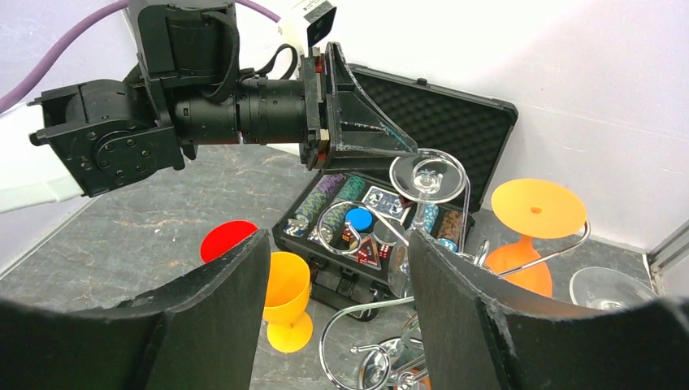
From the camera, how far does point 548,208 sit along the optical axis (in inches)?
11.98

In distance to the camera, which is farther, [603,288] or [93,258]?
[93,258]

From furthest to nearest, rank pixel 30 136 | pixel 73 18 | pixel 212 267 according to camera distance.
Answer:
1. pixel 73 18
2. pixel 30 136
3. pixel 212 267

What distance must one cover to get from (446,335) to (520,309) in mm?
35

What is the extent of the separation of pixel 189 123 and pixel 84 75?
0.67m

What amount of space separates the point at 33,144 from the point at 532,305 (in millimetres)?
286

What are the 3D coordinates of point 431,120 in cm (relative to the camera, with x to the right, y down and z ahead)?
(15.9, -13.6, 63.1)

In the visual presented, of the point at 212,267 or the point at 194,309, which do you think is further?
the point at 212,267

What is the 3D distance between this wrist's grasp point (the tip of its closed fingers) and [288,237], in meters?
0.49

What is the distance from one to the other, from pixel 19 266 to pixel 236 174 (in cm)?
43.4

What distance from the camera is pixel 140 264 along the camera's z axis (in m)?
0.65

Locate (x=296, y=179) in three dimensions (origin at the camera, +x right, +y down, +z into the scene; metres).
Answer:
(-0.107, -0.039, 0.808)

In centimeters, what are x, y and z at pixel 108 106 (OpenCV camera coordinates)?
(-16.3, -6.2, 24.3)

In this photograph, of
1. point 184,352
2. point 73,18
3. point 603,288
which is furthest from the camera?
point 73,18

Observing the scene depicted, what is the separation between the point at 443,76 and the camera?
626 millimetres

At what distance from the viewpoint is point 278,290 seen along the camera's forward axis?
0.51m

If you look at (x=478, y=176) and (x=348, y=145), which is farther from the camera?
(x=478, y=176)

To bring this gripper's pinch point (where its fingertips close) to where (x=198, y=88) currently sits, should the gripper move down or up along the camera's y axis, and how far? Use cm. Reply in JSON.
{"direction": "up", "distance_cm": 9.7}

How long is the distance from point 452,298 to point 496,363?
0.03 meters

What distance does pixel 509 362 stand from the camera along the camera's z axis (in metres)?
0.06

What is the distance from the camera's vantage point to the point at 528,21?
0.52 metres

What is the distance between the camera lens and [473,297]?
78mm

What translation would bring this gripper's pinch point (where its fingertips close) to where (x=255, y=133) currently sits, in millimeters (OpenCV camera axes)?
(-71, -69, 145)

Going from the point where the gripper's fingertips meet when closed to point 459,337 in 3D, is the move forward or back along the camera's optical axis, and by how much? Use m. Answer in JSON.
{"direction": "back", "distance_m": 0.065}

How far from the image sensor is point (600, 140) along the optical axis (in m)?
0.59

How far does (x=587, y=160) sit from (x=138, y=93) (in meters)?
0.69

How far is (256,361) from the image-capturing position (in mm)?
537
